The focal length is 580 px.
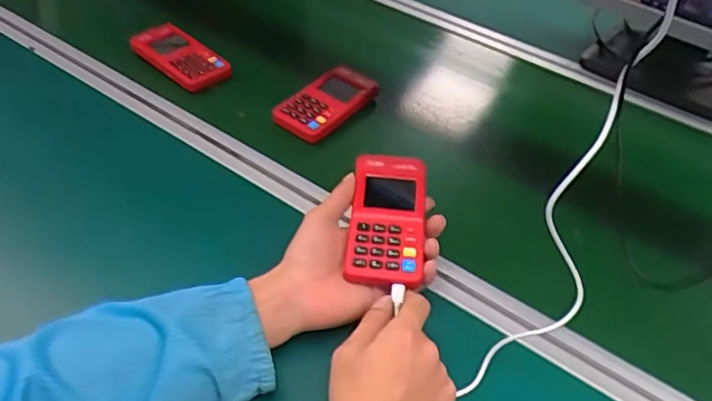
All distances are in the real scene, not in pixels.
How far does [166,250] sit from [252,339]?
0.28 m

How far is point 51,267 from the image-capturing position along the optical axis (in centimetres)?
74.6

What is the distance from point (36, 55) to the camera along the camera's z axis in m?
0.72

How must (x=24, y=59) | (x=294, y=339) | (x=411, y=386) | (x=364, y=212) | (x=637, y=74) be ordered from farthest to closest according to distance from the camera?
(x=637, y=74), (x=24, y=59), (x=364, y=212), (x=294, y=339), (x=411, y=386)

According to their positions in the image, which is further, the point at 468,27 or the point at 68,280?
the point at 468,27

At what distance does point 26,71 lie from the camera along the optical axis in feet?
2.43

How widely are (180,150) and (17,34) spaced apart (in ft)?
0.93

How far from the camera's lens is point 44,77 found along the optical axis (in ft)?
2.40

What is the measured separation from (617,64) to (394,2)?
0.36 meters

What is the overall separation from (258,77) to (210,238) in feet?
1.00

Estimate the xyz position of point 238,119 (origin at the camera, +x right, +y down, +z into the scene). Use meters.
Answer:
(-0.143, -0.099, 0.711)

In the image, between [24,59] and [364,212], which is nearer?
[364,212]

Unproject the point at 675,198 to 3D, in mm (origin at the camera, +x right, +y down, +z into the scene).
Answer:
(425, -3, 772)

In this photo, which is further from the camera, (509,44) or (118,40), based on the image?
(118,40)

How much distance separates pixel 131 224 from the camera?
0.71 meters

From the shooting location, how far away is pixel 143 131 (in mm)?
676

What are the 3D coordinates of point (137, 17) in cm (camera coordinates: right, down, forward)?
(-33.7, -28.2, 89.5)

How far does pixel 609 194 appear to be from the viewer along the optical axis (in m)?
0.77

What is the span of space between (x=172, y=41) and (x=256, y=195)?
0.26 meters

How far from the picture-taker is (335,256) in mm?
510

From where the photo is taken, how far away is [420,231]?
1.734ft

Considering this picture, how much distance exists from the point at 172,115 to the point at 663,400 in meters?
0.58

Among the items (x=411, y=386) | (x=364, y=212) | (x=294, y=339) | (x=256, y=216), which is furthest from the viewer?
(x=256, y=216)
